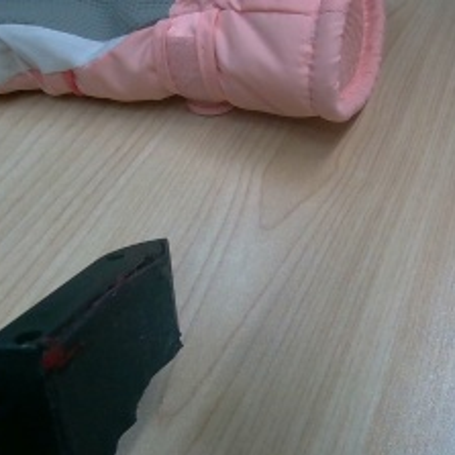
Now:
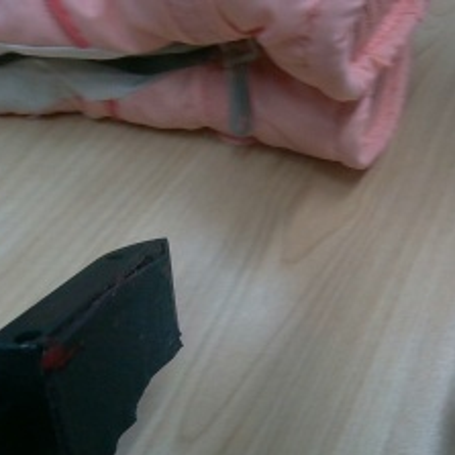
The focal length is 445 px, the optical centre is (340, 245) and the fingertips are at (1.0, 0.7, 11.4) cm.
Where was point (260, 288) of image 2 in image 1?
[237, 256]
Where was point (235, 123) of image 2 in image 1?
[205, 86]
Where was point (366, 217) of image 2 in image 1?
[345, 177]
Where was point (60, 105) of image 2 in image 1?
[15, 81]
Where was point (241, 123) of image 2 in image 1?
[211, 85]
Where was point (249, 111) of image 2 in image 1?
[219, 69]
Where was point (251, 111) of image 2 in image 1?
[221, 69]
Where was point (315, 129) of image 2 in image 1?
[291, 84]
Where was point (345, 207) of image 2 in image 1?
[323, 168]
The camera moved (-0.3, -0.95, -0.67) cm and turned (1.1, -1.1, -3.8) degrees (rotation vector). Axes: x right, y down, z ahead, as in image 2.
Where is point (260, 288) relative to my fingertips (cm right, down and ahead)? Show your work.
Match in image 1: (237, 256)
Lens distortion: small
Without the rotation = (237, 256) rotated by (-1.1, 1.1, 3.8) degrees = (245, 258)
Parallax in y = 258 − 288 = -30 px
Pixels from centre = 258 − 245 = 13 px
Depth = (focal length × move down − pixels from centre × move ahead) / parallax = (445 × (-0.95) − 13 × (-0.67)) / (-30) = (-422.75 − (-8.71)) / (-30) = -414.04 / (-30) = 13.8 cm
Right of the camera = (x − centre x) × depth / focal length = (260 − 340) × 13.8 / 445 = -2.5 cm
Down from the camera = (y − centre y) × depth / focal length = (288 − 245) × 13.8 / 445 = 1.3 cm
Offset = (right, down, depth) − fingertips = (-2.5, 1.3, 13.8) − (1.0, 0.7, 11.4) = (-3.5, 0.6, 2.4) cm
If I closed now, would that point be between the fingertips? no
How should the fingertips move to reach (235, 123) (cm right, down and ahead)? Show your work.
Match in image 1: (205, 86)
Lens distortion: small
Without the rotation = (205, 86) rotated by (-1.1, 1.1, 3.8) degrees = (226, 88)
Parallax in y = 88 − 123 = -35 px
Pixels from centre = 88 − 245 = -157 px
Depth = (focal length × move down − pixels from centre × move ahead) / parallax = (445 × (-0.95) − (-157) × (-0.67)) / (-35) = (-422.75 − 105.19) / (-35) = -527.94 / (-35) = 15.1 cm
Right of the camera = (x − centre x) × depth / focal length = (235 − 340) × 15.1 / 445 = -3.6 cm
Down from the camera = (y − centre y) × depth / focal length = (123 − 245) × 15.1 / 445 = -4.1 cm
Offset = (right, down, depth) − fingertips = (-3.6, -4.1, 15.1) − (1.0, 0.7, 11.4) = (-4.6, -4.8, 3.7) cm
If I closed now, would that point be between the fingertips? no
